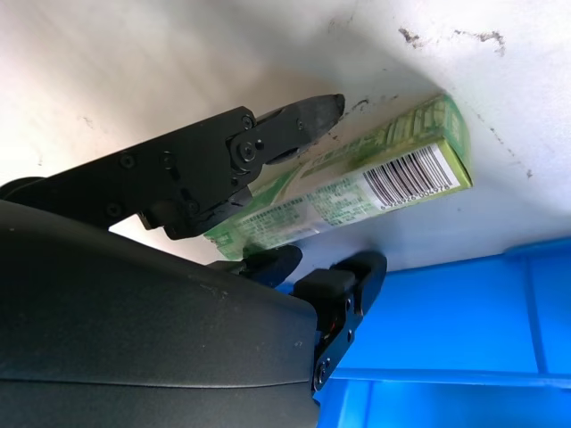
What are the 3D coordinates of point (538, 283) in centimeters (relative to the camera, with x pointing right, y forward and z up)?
(11.4, 16.1, -3.2)

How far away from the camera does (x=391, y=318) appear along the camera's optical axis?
0.199 m

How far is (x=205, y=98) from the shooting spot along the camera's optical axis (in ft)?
0.557

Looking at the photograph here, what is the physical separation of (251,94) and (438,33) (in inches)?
3.17

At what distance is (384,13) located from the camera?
0.120 m

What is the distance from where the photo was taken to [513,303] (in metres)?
0.163

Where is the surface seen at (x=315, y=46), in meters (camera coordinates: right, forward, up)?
(0.009, 0.136, 0.065)

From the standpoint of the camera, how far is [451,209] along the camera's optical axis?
174 millimetres

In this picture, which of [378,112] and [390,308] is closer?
[378,112]

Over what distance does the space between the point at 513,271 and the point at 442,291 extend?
36 mm

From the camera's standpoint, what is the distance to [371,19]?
12.2 centimetres

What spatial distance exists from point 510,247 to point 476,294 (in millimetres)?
31

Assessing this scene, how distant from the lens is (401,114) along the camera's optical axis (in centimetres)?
14.3

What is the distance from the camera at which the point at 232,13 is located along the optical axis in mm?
137

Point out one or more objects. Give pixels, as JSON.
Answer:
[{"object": "green box", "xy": [356, 192]}]

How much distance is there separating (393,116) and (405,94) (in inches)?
0.40
